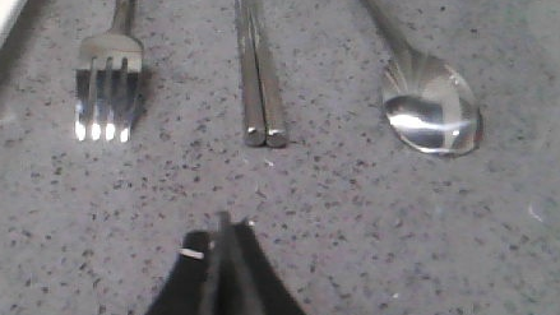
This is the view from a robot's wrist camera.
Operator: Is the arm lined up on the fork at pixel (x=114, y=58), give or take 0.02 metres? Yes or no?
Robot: No
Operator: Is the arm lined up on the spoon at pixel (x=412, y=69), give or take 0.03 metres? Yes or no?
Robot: No
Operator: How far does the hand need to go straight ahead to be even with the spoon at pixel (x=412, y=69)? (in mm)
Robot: Around 154 millimetres
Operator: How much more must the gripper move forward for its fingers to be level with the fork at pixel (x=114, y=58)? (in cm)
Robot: Around 12.3 centimetres
